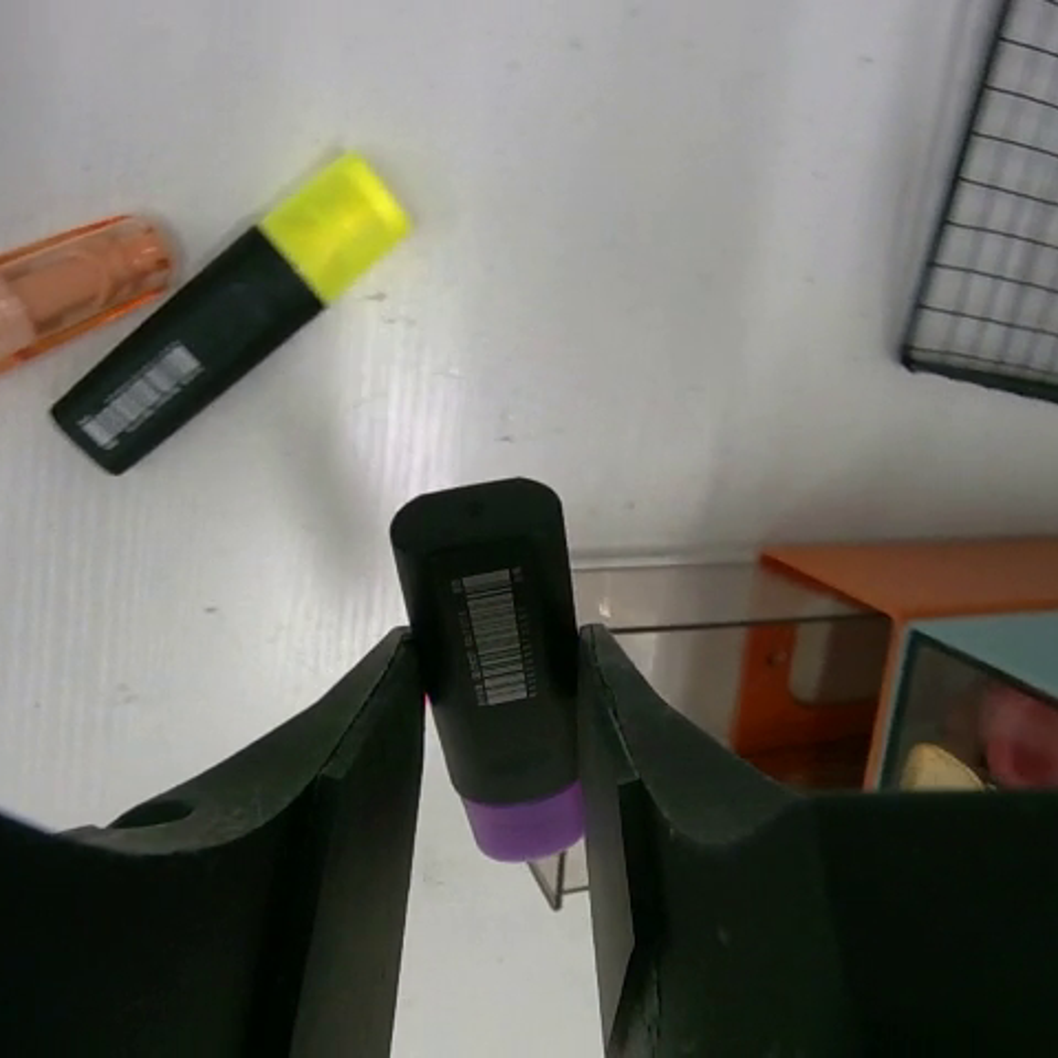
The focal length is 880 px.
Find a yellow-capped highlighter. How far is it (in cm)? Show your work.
Position in the image: (276, 276)
Edge pixels: (78, 444), (384, 185)
Size in the image = √((384 − 78)² + (444 − 185)²) = 401 px
Actual size ≈ 10.3 cm
Distance from the camera = focal length × actual size / size in the image = 880 × 10.3 / 401 = 22.6 cm
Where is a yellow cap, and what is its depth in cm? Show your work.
Position in the image: (340, 221)
Edge pixels: (292, 263), (382, 185)
Size in the image = √((382 − 292)² + (263 − 185)²) = 119 px
Actual size ≈ 3.1 cm
Distance from the camera = focal length × actual size / size in the image = 880 × 3.1 / 119 = 22.9 cm
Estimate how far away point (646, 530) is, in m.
0.297
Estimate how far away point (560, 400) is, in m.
0.274
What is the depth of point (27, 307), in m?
0.209
